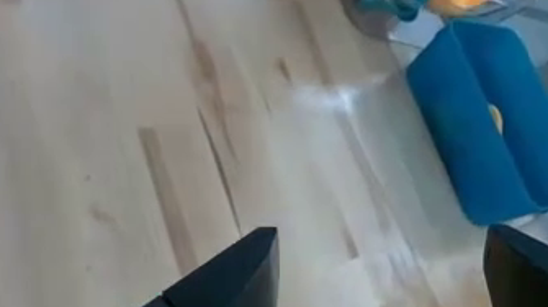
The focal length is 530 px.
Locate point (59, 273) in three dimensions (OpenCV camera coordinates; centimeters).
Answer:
(-10.1, 5.8, 26.7)

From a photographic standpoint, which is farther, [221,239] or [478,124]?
[478,124]

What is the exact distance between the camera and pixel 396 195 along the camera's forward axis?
0.420m

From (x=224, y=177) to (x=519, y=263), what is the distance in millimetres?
266

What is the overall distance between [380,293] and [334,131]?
12.8 cm

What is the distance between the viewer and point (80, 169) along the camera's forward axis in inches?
11.64

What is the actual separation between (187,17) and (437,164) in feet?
0.810

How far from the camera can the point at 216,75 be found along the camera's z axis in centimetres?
37.4

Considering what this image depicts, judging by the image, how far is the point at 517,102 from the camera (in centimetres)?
52.3

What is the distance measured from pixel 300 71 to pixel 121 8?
0.138m

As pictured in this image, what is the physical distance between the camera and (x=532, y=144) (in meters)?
0.512

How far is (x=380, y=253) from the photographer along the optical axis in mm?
382

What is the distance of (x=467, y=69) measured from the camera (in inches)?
17.28

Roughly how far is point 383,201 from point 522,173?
20.5 cm

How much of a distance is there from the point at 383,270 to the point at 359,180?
0.071 m

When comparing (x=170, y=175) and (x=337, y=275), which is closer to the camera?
(x=170, y=175)

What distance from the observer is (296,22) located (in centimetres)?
44.6

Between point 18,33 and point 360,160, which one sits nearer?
point 18,33

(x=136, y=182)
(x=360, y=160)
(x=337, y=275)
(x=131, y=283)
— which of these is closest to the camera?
(x=131, y=283)

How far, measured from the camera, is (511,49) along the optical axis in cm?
52.4

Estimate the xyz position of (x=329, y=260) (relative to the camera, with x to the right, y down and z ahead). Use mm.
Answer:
(38, 72, 355)

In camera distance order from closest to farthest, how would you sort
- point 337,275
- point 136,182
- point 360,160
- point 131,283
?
point 131,283 → point 136,182 → point 337,275 → point 360,160

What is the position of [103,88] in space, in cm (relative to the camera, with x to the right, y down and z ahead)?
(-9.7, -3.7, 32.4)
